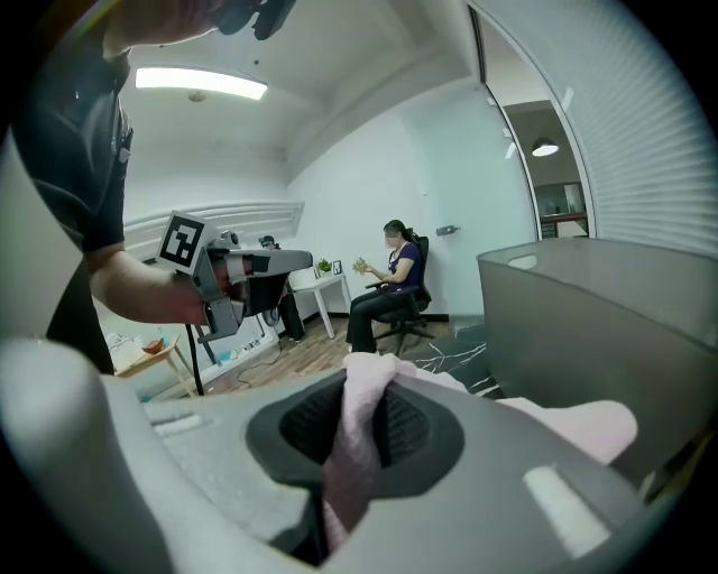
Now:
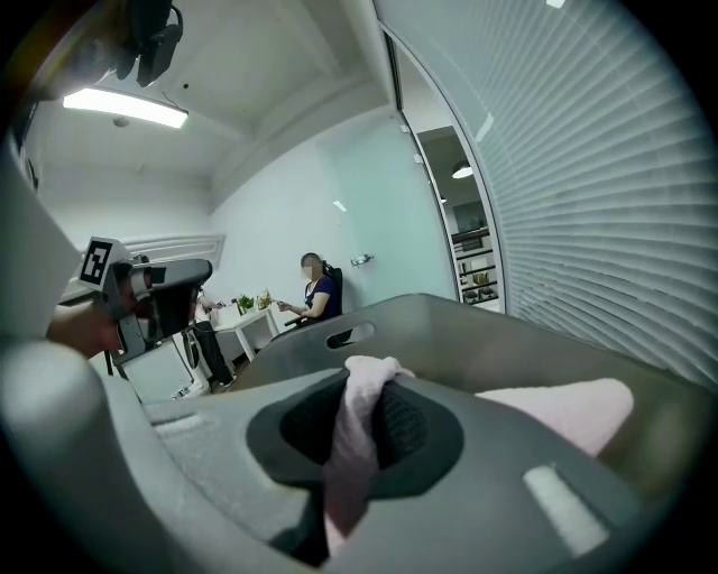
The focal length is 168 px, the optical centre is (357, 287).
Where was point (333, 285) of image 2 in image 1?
[418, 252]
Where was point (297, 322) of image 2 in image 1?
[377, 286]
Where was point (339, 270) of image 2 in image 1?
[425, 239]
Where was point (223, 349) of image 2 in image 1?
[299, 307]
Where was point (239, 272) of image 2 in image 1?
[317, 238]
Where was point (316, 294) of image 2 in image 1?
[401, 260]
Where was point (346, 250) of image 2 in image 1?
[431, 220]
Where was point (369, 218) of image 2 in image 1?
[457, 188]
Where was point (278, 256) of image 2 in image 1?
[359, 223]
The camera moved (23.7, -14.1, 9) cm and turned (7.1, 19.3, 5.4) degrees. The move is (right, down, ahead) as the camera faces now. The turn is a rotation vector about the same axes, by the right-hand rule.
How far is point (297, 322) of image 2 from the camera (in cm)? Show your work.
Same point in image 1: (377, 286)
Lens distortion: small
Without the rotation = (377, 286) rotated by (-7.1, -19.3, -5.4) degrees = (321, 308)
Disparity in x = 321 − 297 = 24 px
Pixels from centre = 321 − 357 = -36 px
Depth = (focal length × move right − pixels from centre × move ahead) ÷ disparity = (168 × 23.7 − (-36) × 9) ÷ 24 = (3981.6 − (-324)) ÷ 24 = 4305.6 ÷ 24 = 179.4 cm
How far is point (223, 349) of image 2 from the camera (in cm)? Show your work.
Same point in image 1: (299, 307)
Lens distortion: too large to triangulate
Depth ≈ 230.9 cm
